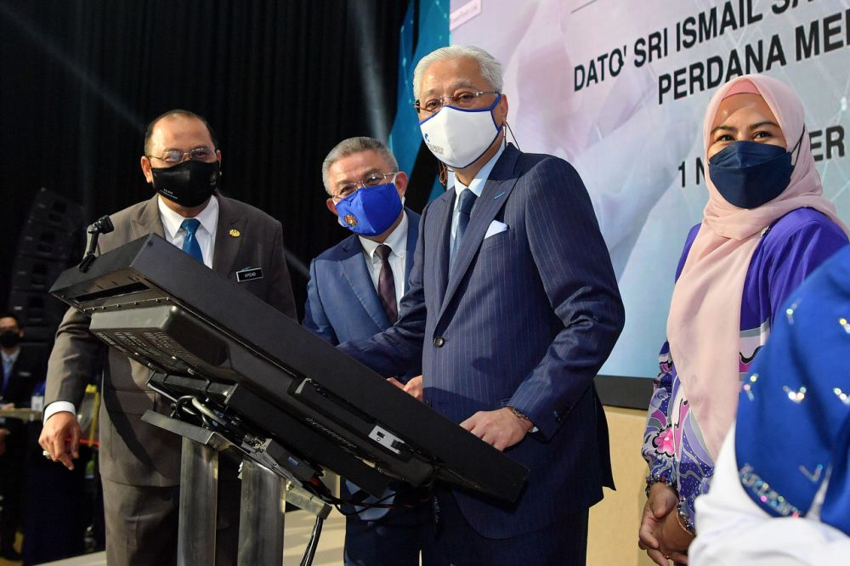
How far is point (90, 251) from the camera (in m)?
1.373
